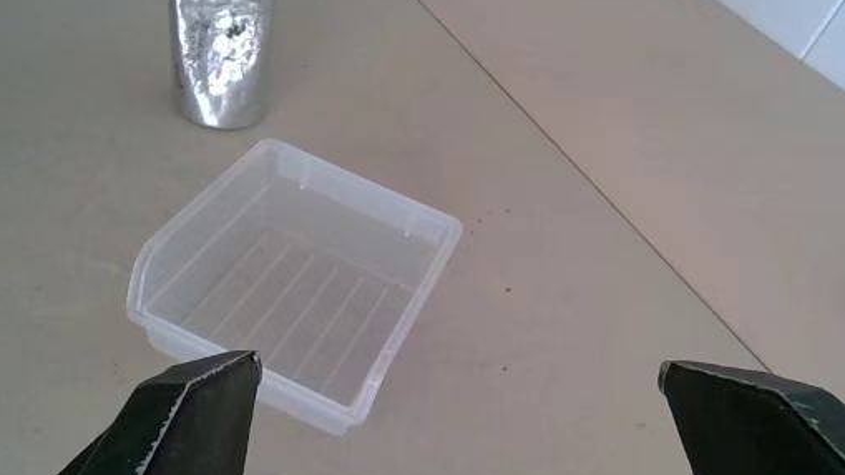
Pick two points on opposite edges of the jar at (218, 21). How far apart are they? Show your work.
True size ~ 4.8 cm
Edge pixels: (171, 21), (269, 21)
Size in pixels = 269 - 171 = 98 px
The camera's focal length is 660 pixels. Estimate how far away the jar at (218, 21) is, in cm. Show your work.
Distance from the camera = focal length * true size / size in pixels = 660 * 4.8 / 98 = 32.3 cm
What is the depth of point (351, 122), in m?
0.405
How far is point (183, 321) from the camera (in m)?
0.279
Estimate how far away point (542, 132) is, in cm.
45.8
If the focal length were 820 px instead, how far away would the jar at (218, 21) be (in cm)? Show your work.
Distance from the camera = focal length * true size / size in pixels = 820 * 4.8 / 98 = 40.2 cm
